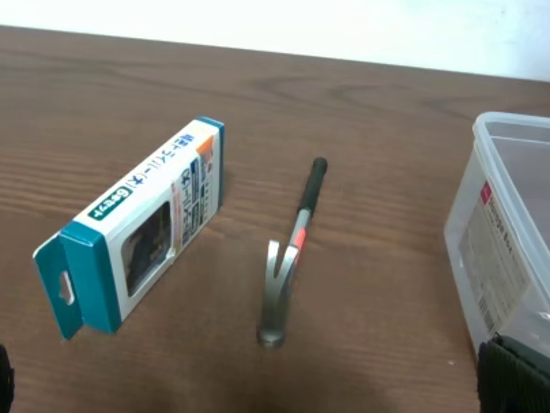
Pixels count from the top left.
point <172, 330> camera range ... 266 millimeters
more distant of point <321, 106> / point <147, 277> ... point <321, 106>
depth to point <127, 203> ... 233 millimeters
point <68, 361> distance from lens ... 245 millimeters
